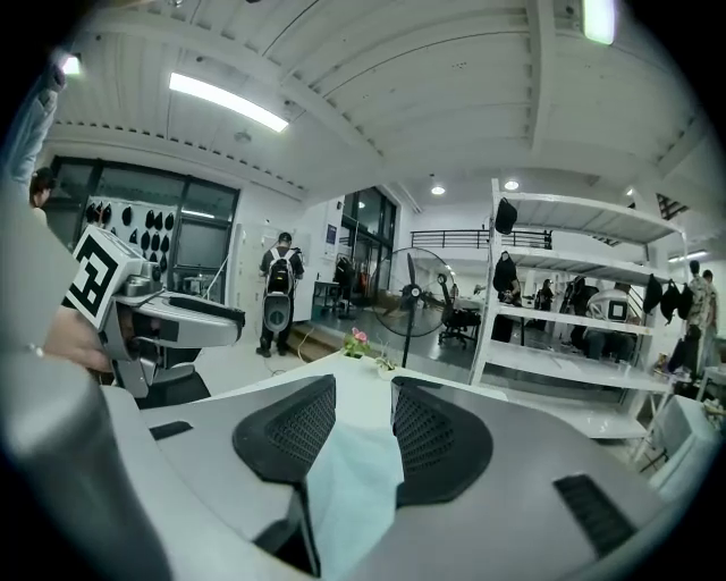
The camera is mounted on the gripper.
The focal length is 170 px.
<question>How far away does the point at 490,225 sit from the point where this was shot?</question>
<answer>1.46 m.</answer>
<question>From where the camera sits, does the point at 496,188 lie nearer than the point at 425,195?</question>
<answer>Yes.</answer>
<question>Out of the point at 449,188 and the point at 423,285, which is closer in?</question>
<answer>The point at 423,285.</answer>
